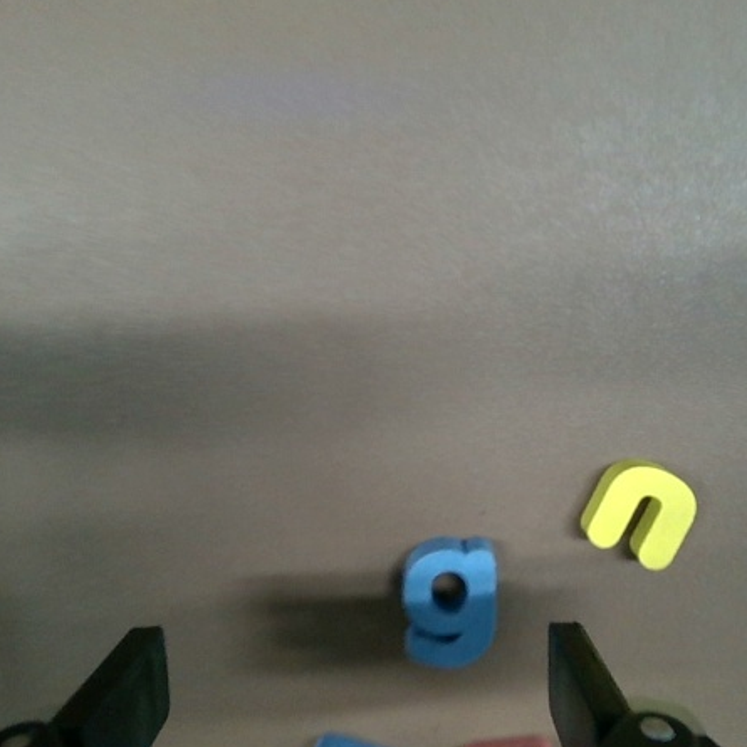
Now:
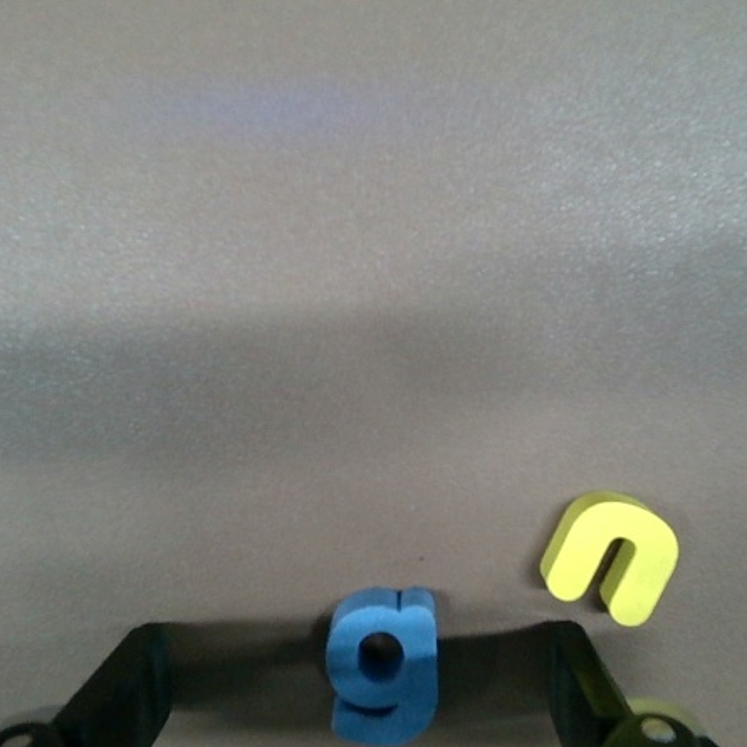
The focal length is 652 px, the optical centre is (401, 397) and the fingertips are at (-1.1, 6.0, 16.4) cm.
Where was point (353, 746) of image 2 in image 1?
[423, 666]
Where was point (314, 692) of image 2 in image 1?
[388, 621]
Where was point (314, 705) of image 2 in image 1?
[387, 633]
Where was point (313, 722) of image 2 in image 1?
[384, 647]
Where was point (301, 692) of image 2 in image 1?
[374, 622]
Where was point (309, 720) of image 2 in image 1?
[380, 646]
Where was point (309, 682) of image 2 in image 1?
[384, 613]
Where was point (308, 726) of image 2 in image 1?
[378, 650]
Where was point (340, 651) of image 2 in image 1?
[416, 587]
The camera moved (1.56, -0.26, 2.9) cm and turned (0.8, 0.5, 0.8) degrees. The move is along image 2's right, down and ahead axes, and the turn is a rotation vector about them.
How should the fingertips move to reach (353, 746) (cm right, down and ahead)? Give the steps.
In image 1: (423, 666)
Lens distortion: small
Without the rotation = (423, 666) rotated by (-0.8, -0.5, -0.8) degrees = (421, 676)
Shift in y = 676 - 746 = -70 px
Pixels from centre = 676 - 397 = 279 px
Depth = (focal length * move down - pixels from centre * move ahead) / shift = (652 * (-0.26) - 279 * 2.9) / (-70) = (-169.52 - 809.1) / (-70) = -978.62 / (-70) = 14.0 cm
Right of the camera = (x - centre x) * depth / focal length = (353 - 401) * 14.0 / 652 = -1.0 cm
Down from the camera = (y - centre y) * depth / focal length = (746 - 397) * 14.0 / 652 = 7.5 cm
From the fingertips = (right, down, depth) - fingertips = (-1.0, 7.5, 14.0) - (-1.1, 6.0, 16.4) = (0.1, 1.5, -2.4) cm
Between the fingers? maybe
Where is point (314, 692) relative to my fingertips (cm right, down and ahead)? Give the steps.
In image 1: (388, 621)
Lens distortion: small
Without the rotation = (388, 621) rotated by (-0.8, -0.5, -0.8) degrees = (385, 631)
Shift in x = 385 - 314 = 71 px
Pixels from centre = 385 - 401 = -16 px
Depth = (focal length * move right - pixels from centre * move ahead) / shift = (652 * 1.56 - (-16) * 2.9) / 71 = (1017.12 - (-46.4)) / 71 = 1063.52 / 71 = 15.0 cm
Right of the camera = (x - centre x) * depth / focal length = (314 - 401) * 15.0 / 652 = -2.0 cm
Down from the camera = (y - centre y) * depth / focal length = (692 - 397) * 15.0 / 652 = 6.8 cm
From the fingertips = (right, down, depth) - fingertips = (-2.0, 6.8, 15.0) - (-1.1, 6.0, 16.4) = (-0.9, 0.8, -1.4) cm
Between the fingers? yes
